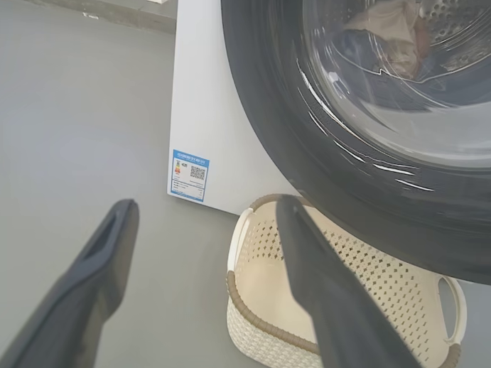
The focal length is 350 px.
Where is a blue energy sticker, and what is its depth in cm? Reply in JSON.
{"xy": [190, 166], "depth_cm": 59.3}
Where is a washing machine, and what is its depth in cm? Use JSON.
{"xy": [424, 65], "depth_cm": 47.9}
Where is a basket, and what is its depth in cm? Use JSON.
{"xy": [402, 298], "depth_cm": 50.9}
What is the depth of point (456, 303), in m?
0.416
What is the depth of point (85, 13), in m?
1.249
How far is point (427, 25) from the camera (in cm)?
46.1
